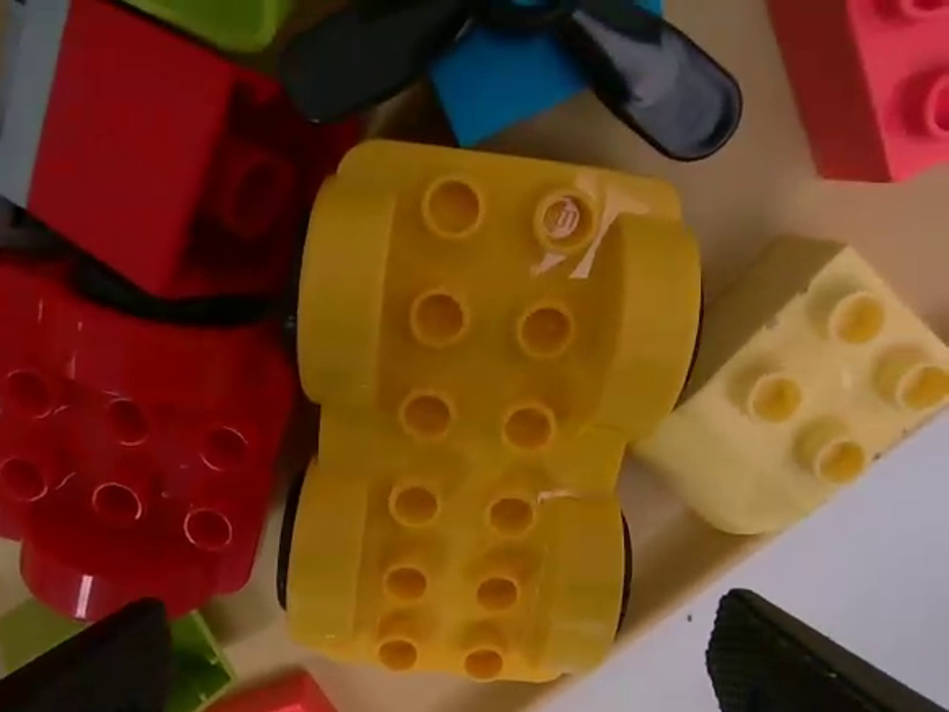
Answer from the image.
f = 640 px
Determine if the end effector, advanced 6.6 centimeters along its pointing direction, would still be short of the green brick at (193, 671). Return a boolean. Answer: False
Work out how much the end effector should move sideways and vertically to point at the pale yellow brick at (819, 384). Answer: 6.0 centimeters right; 3.0 centimeters up.
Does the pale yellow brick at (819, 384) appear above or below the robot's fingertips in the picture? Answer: Above.
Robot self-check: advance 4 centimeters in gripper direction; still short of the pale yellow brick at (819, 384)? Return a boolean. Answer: False
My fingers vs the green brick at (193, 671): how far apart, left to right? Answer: 5.4 centimeters left.
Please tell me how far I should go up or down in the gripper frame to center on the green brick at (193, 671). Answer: 4.1 centimeters down.
